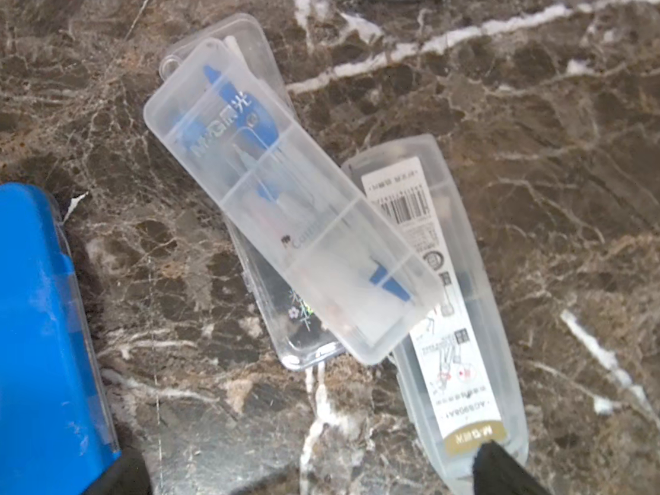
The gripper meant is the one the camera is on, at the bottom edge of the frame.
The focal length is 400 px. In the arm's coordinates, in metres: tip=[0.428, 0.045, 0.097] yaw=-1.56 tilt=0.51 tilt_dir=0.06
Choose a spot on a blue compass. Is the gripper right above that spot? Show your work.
Blue compass: pixel (283, 197)
Where the gripper would land: (316, 373)
Offset right in the picture ~ -0.012 m
Offset up in the picture ~ 0.067 m
Picture right, in the arm's axes = (cos(yaw), sin(yaw)) = (cos(-1.56), sin(-1.56)) = (0.011, -1.000)
Picture up, in the arm's axes = (-sin(yaw), cos(yaw)) = (1.000, 0.011)
Move = offset right * picture right + offset up * picture up = -0.012 * (0.011, -1.000) + 0.067 * (1.000, 0.011) = (0.067, 0.013) m
Goal = tip + move = (0.428, 0.045) + (0.067, 0.013) = (0.495, 0.058) m
Length of the move = sqrt(0.067**2 + 0.013**2) = 0.068 m
Lined up (within 0.02 m)? 0.068 >= 0.02, so no
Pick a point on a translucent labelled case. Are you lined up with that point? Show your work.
Translucent labelled case: pixel (449, 319)
Where the gripper would land: (316, 373)
Offset right in the picture ~ 0.052 m
Offset up in the picture ~ 0.025 m
Picture right, in the arm's axes = (cos(yaw), sin(yaw)) = (cos(-1.56), sin(-1.56)) = (0.011, -1.000)
Picture up, in the arm's axes = (-sin(yaw), cos(yaw)) = (1.000, 0.011)
Move = offset right * picture right + offset up * picture up = 0.052 * (0.011, -1.000) + 0.025 * (1.000, 0.011) = (0.026, -0.052) m
Goal = tip + move = (0.428, 0.045) + (0.026, -0.052) = (0.454, -0.007) m
Length of the move = sqrt(0.026**2 + (-0.052)**2) = 0.058 m
Lined up (within 0.02 m)? 0.058 >= 0.02, so no
